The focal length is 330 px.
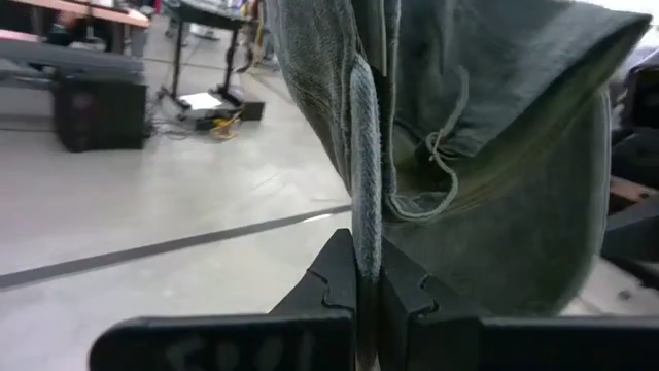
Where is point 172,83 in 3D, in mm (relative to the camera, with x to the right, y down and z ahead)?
(-1462, -951, 3027)

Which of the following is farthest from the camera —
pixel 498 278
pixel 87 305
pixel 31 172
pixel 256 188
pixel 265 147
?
pixel 265 147

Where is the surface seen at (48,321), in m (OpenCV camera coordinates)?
(-1.023, 0.479, 1.191)

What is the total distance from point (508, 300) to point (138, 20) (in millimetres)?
2525

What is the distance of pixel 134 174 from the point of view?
2103mm

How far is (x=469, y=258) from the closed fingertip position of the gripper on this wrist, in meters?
0.081

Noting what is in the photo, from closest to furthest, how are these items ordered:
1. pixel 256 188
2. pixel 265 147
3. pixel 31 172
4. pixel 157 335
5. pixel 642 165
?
1. pixel 157 335
2. pixel 642 165
3. pixel 31 172
4. pixel 256 188
5. pixel 265 147

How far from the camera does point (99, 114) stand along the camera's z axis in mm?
2069

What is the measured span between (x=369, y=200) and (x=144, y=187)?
2261 mm

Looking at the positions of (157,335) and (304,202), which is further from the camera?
(304,202)

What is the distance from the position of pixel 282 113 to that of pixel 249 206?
2.023 m

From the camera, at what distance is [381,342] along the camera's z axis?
8.1cm

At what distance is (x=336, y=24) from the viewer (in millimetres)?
89

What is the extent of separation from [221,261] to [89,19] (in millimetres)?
1783

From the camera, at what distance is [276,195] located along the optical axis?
2.431m

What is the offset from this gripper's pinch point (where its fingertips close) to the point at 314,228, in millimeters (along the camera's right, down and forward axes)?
(-129, 246, 2102)

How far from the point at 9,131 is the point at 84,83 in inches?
24.99

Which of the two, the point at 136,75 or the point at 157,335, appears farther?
the point at 136,75

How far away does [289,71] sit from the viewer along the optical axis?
10.7cm

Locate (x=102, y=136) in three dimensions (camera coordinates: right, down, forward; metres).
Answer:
(-1.493, -0.335, 2.144)

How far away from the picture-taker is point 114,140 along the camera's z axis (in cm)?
221.1

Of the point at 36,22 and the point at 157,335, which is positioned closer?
the point at 157,335

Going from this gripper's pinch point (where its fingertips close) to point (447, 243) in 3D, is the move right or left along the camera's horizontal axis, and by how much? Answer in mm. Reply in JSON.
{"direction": "right", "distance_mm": 45}

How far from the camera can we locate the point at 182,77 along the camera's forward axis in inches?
140.96

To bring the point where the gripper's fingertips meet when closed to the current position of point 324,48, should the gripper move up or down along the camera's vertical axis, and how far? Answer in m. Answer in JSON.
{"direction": "up", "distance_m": 0.059}

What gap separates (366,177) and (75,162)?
249.9cm

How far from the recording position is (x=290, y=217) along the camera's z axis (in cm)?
223.5
